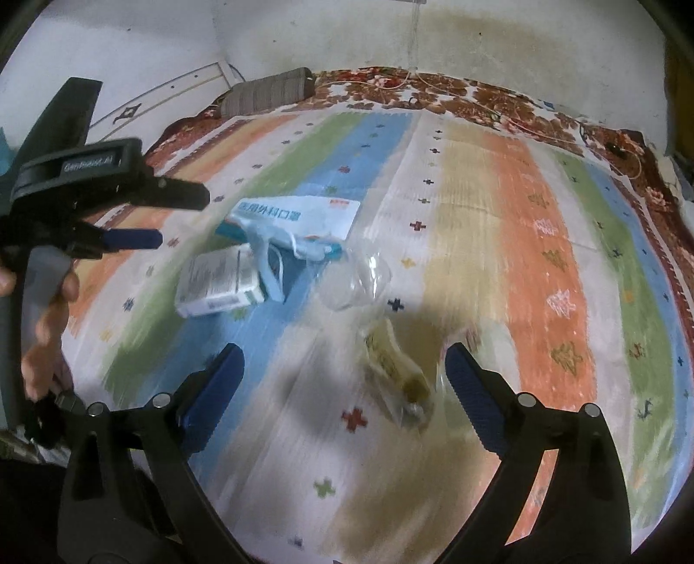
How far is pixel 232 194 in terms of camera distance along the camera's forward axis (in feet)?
1.390

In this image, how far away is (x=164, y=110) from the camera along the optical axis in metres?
0.792

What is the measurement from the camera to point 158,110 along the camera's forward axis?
77.2cm

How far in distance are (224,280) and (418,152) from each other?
40.7 centimetres

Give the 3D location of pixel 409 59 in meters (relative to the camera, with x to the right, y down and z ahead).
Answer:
(0.250, -0.823, 0.749)

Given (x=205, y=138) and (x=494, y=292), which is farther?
(x=205, y=138)

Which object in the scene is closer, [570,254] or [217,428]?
[217,428]

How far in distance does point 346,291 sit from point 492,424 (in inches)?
8.15

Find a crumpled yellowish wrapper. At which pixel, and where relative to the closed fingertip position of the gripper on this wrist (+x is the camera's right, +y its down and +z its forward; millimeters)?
[399, 372], offset (37, 32, 44)

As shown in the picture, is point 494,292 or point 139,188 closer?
point 139,188

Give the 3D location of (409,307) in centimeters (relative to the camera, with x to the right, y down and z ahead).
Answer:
(6.2, 3.1, 24.8)

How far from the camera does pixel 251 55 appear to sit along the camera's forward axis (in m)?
0.923

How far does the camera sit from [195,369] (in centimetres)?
21.8

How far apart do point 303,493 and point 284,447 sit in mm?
41

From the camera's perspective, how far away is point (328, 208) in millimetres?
338

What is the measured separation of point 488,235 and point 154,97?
1.313 meters

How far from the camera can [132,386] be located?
20.1 cm

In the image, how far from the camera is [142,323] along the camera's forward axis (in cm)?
25.7
